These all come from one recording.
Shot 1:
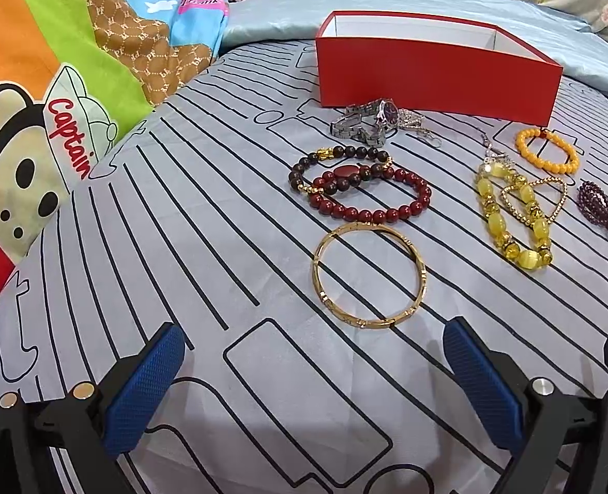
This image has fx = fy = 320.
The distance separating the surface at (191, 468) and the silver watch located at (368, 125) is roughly 24.8 centimetres.
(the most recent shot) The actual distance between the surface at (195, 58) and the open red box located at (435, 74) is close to 36.7 centimetres.
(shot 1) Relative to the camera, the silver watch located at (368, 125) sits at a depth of 23.5 centimetres.
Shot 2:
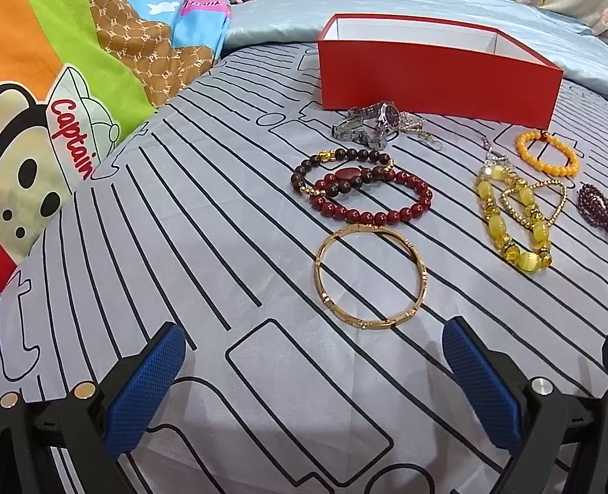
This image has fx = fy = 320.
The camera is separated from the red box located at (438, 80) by 22.3 centimetres.
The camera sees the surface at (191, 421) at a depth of 11.1 centimetres.
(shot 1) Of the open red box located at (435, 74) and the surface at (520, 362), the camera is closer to the surface at (520, 362).
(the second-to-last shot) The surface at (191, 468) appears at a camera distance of 9.7 centimetres.
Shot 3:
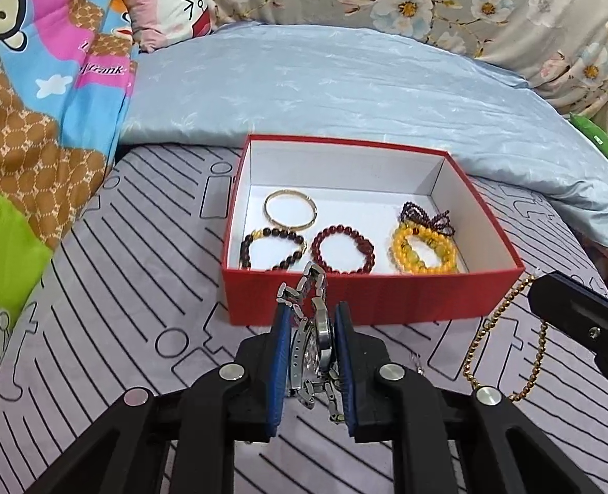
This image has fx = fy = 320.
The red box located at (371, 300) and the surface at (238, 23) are 106.6 centimetres apart.
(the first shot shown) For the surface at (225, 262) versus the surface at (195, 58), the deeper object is the surface at (195, 58).
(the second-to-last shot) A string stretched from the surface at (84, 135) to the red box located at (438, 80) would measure 32.7 centimetres.
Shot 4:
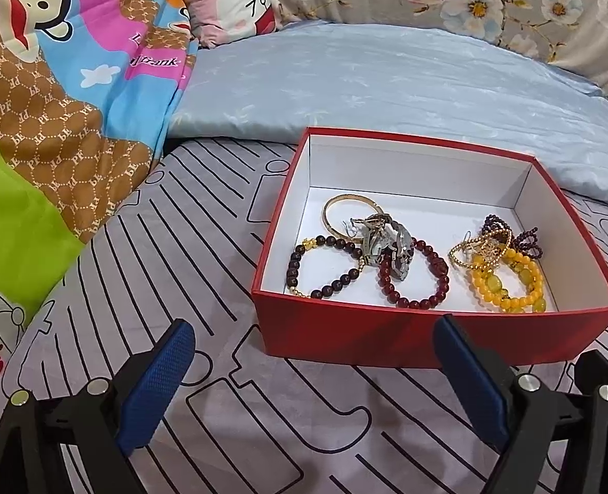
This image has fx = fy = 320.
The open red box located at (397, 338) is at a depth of 15.0 centimetres.
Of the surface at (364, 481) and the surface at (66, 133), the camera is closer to the surface at (364, 481).
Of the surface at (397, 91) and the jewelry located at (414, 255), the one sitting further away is the surface at (397, 91).
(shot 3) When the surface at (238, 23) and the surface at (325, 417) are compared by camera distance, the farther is the surface at (238, 23).
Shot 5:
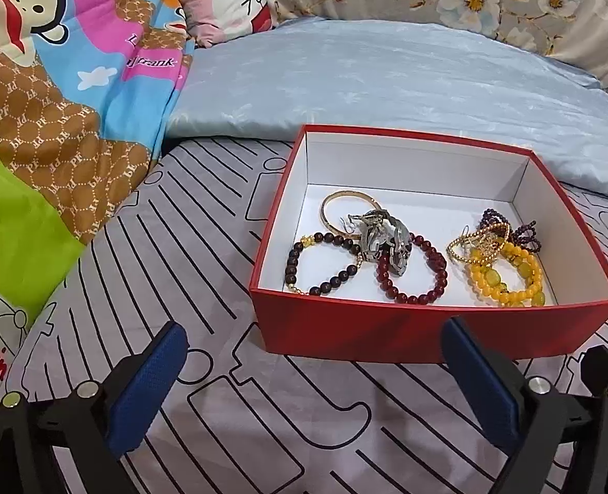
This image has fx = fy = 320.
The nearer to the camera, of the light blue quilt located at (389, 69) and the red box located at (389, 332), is the red box.
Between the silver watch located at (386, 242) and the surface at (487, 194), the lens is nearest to the silver watch located at (386, 242).
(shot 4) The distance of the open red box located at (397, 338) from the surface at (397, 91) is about 40.1 centimetres.
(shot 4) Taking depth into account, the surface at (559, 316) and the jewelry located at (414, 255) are 13.1 centimetres apart.
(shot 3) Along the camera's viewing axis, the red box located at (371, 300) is 21.2 centimetres out.
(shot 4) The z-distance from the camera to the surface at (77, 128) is 28.7 centimetres.
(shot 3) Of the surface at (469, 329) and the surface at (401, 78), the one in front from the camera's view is the surface at (469, 329).
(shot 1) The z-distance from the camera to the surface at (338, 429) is 10.6 centimetres.
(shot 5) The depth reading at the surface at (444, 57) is 61.1 centimetres.
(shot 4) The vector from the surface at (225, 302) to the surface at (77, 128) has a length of 28.5 centimetres.
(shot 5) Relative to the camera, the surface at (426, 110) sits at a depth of 36.2 centimetres.
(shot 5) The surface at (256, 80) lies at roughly 43.9 centimetres from the camera.
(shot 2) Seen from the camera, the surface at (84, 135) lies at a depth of 23.8 centimetres.
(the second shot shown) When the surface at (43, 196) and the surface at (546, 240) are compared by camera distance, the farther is the surface at (43, 196).
